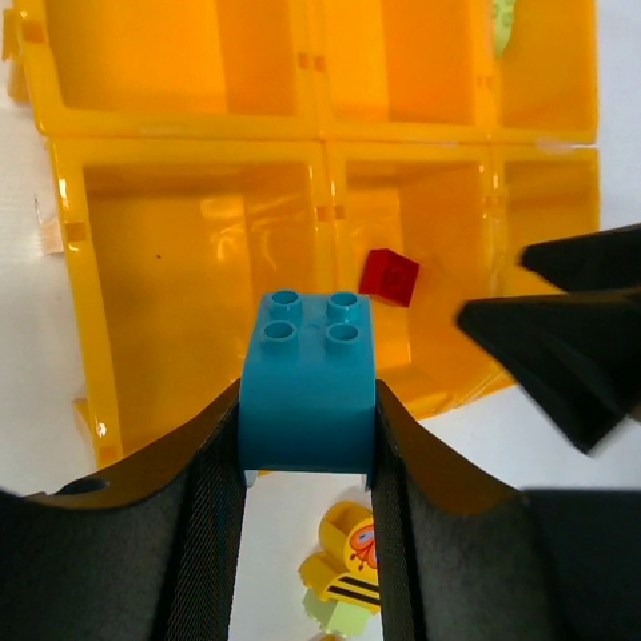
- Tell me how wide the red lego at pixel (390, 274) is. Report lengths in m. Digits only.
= 0.036
